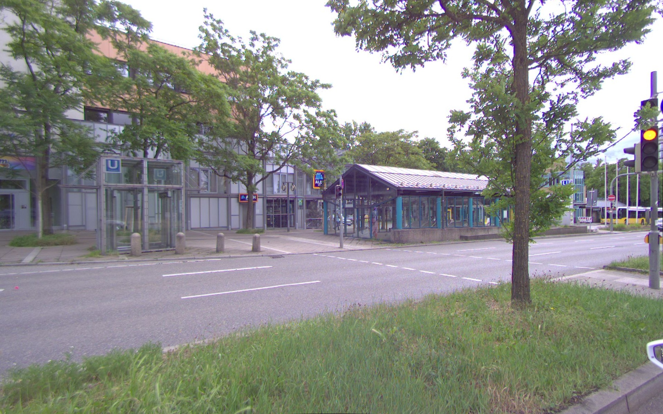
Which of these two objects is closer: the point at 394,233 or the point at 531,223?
the point at 531,223

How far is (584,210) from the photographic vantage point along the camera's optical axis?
64418 millimetres

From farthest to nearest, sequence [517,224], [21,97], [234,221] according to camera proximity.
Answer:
[234,221], [21,97], [517,224]

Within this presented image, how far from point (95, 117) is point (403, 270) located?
31100 mm

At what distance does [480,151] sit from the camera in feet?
17.9

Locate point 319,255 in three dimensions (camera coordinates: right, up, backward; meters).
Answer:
(-0.56, -1.66, -12.91)

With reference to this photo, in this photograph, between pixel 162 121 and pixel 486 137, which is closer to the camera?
pixel 486 137

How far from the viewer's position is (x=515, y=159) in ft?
13.9

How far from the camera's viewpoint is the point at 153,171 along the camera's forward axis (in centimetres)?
1564

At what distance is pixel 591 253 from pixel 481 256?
14.1 ft

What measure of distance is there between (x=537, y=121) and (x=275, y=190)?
28.8 meters

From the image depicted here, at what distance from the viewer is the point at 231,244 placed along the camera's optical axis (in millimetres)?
15443

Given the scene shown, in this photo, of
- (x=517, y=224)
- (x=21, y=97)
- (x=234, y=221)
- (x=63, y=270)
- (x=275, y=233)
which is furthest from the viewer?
(x=234, y=221)

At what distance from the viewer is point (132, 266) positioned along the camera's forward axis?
33.5 feet

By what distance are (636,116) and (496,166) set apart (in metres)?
1.60

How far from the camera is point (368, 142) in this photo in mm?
32808

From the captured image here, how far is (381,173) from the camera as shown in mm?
20258

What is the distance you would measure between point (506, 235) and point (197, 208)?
2704 centimetres

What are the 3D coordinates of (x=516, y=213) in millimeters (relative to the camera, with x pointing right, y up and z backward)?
(2314, -43, -4318)

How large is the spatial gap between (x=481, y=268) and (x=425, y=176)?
14.0 m

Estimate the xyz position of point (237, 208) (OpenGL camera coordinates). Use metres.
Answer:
(-8.54, 0.04, -29.99)

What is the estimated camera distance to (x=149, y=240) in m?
15.5

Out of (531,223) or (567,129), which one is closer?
(531,223)
